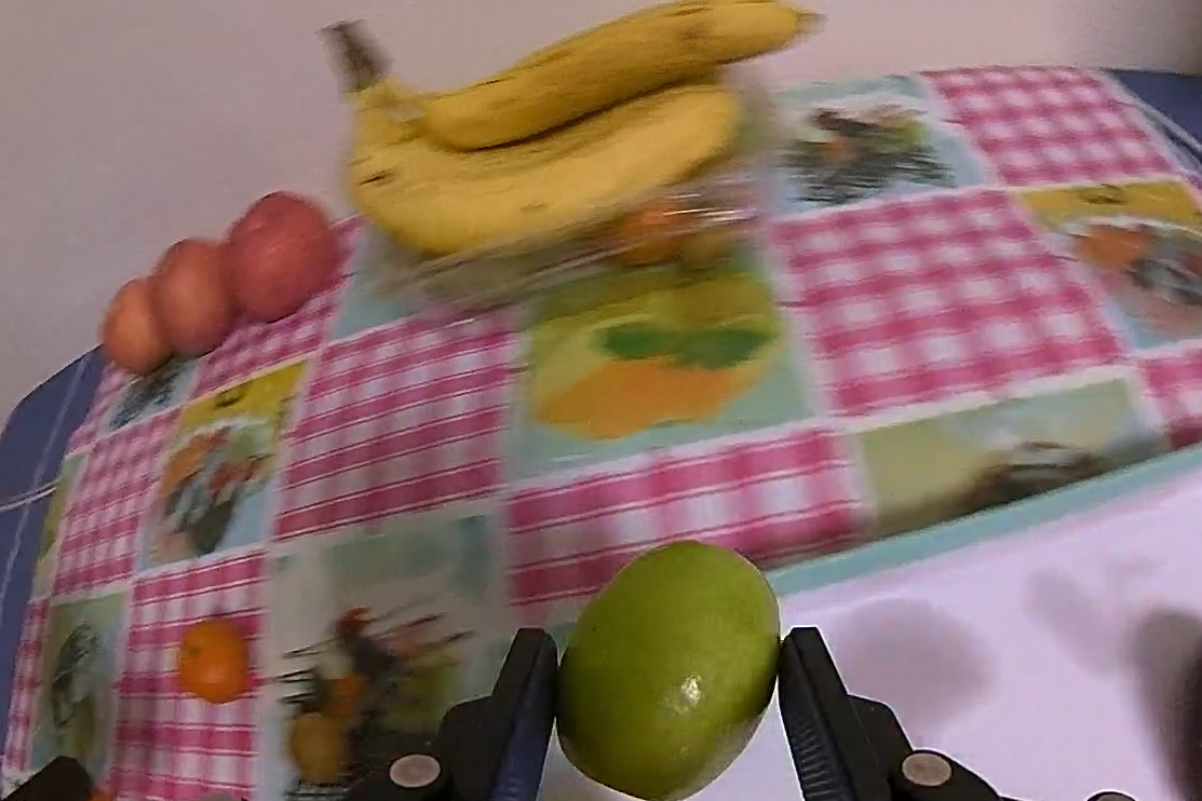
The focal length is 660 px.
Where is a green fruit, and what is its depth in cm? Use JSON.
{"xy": [667, 671], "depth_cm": 10.4}
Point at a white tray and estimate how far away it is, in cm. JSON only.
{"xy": [1043, 599], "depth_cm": 17.6}
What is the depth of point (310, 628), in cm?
23.7
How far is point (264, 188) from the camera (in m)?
0.368
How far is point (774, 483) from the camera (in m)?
0.215
